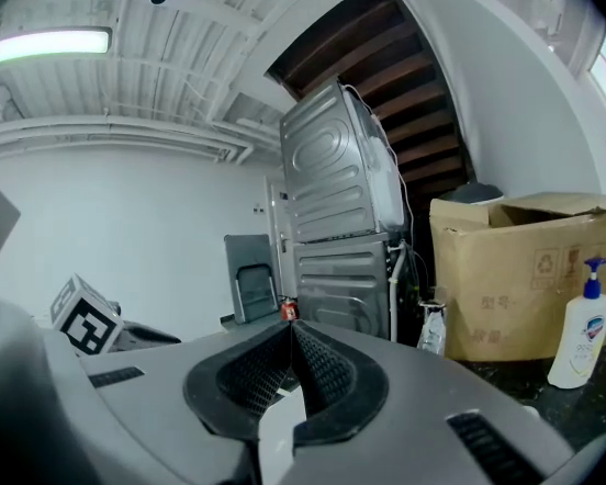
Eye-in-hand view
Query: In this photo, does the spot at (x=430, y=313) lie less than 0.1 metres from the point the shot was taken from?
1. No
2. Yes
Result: 1
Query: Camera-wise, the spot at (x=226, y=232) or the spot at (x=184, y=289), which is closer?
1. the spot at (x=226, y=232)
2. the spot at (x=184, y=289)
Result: 2
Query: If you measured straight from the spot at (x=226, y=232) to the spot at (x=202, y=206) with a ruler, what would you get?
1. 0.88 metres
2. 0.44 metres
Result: 2
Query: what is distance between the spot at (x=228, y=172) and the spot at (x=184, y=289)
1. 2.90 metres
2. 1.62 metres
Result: 2
